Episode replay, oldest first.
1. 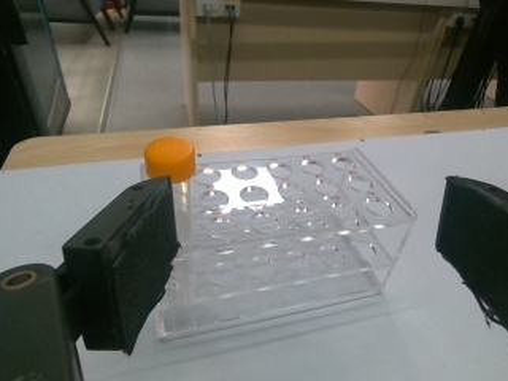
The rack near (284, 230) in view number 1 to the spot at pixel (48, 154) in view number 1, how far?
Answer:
12.8 inches.
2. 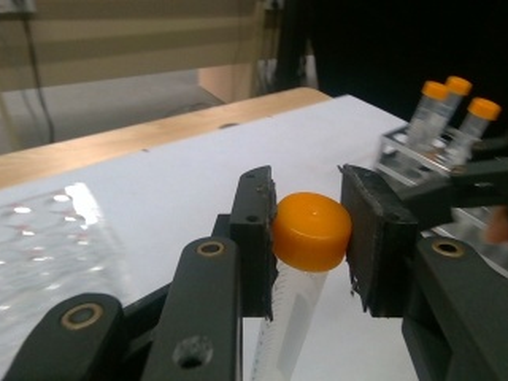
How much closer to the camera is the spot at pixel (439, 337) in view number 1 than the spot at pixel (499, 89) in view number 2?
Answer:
25.9 inches.
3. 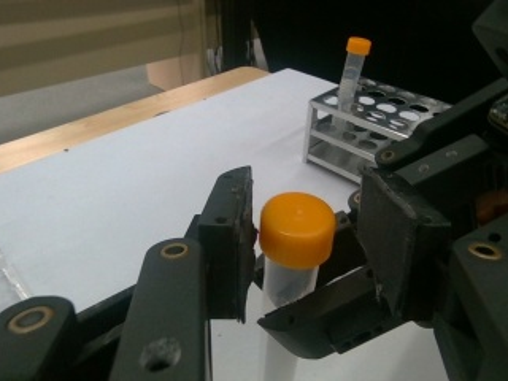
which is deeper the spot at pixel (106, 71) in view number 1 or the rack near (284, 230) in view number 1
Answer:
The spot at pixel (106, 71) in view number 1.
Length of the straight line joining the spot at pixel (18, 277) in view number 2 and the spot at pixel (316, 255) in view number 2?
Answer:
6.7 inches.
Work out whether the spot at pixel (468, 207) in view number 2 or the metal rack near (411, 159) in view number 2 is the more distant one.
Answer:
The metal rack near (411, 159) in view number 2.
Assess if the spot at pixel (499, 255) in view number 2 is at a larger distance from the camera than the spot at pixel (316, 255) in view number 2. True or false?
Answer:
True.
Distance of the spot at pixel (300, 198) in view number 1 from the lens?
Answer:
8.2 inches.
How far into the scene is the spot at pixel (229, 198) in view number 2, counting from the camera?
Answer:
14.2 inches.
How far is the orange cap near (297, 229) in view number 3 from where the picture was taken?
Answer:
3.6 inches.
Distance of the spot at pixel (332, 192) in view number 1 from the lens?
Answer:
8.5 inches.
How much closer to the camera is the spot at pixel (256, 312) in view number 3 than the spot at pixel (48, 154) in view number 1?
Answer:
6.2 inches.
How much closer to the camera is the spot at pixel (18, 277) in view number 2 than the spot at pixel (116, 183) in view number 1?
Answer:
5.5 inches.
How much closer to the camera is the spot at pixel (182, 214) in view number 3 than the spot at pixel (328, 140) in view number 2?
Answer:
6.8 inches.
